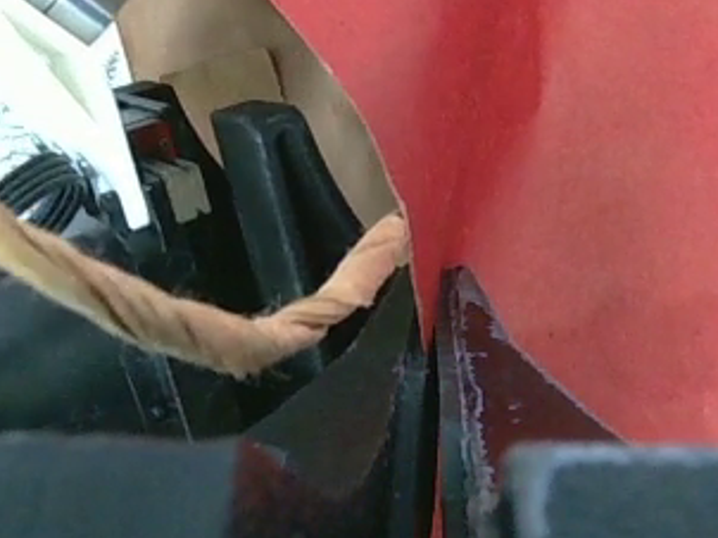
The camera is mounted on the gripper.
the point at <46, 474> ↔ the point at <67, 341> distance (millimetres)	148
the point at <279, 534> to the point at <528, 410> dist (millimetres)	54
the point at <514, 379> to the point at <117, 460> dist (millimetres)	65
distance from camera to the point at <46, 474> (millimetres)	36
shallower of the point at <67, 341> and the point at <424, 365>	point at <424, 365>
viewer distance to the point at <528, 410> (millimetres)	88
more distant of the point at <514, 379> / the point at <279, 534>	point at <514, 379>
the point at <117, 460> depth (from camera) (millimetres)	36
